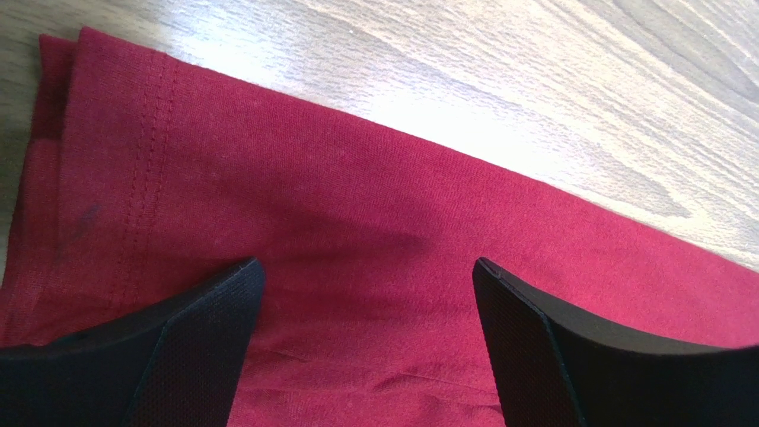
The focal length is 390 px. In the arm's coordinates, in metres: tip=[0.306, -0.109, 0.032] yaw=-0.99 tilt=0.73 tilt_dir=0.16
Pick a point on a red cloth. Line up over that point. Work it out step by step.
Red cloth: at (357, 196)
Spot straight below the gripper: (355, 255)
Offset right in the picture ~ 0.000 m
Offset up in the picture ~ 0.026 m
Picture right, in the arm's axes = (cos(yaw), sin(yaw)) = (cos(-0.99), sin(-0.99)) = (0.549, -0.836)
Picture up, in the arm's axes = (-sin(yaw), cos(yaw)) = (0.836, 0.549)
Move = offset right * picture right + offset up * picture up = 0.000 * (0.549, -0.836) + 0.026 * (0.836, 0.549) = (0.022, 0.014) m
Target = tip + move = (0.306, -0.109) + (0.022, 0.014) = (0.328, -0.095) m
Length of the move = sqrt(0.022**2 + 0.014**2) = 0.026 m
Lined up before the move (within 0.02 m)? 0.026 >= 0.02, so no
